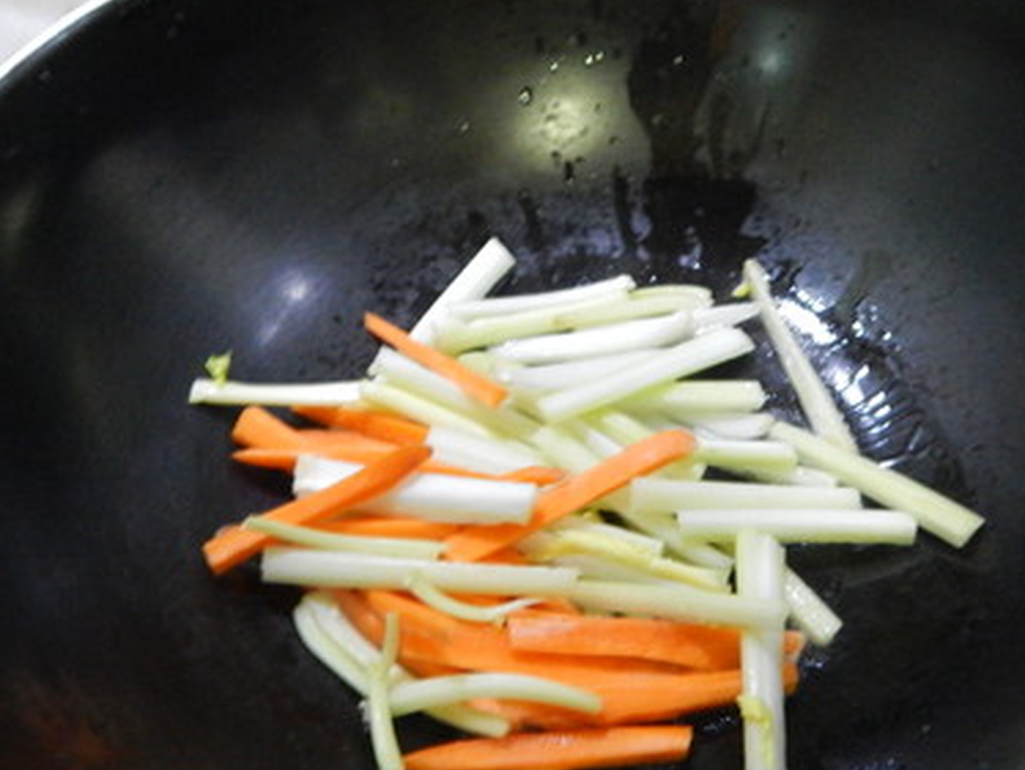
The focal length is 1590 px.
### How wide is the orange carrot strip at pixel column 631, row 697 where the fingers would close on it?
0.9 centimetres.

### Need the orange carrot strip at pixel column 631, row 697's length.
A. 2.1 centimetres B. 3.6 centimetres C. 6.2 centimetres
C. 6.2 centimetres

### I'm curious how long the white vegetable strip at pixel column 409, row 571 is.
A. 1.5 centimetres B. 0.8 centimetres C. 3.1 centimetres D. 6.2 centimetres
D. 6.2 centimetres

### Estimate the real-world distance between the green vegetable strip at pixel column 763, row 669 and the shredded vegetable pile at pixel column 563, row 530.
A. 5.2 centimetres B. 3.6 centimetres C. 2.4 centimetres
A. 5.2 centimetres

